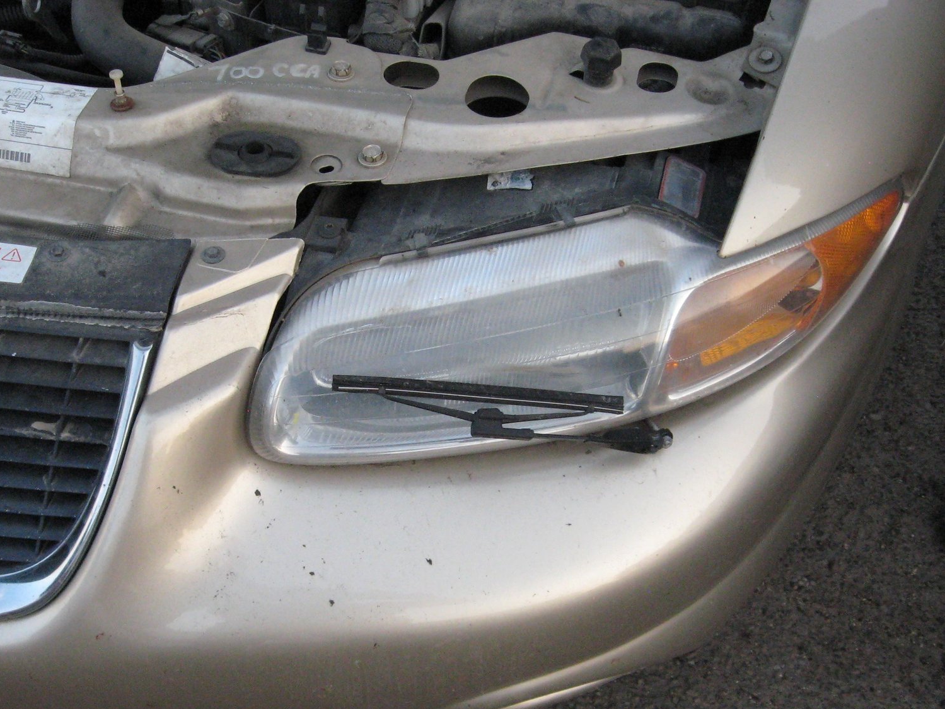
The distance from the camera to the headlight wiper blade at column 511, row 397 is 1.22 m.
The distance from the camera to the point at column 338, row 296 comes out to 1.28 m.
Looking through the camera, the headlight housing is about 1.25 m away.
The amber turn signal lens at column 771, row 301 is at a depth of 1.26 m.
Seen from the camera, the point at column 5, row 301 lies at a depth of 1.28 m.
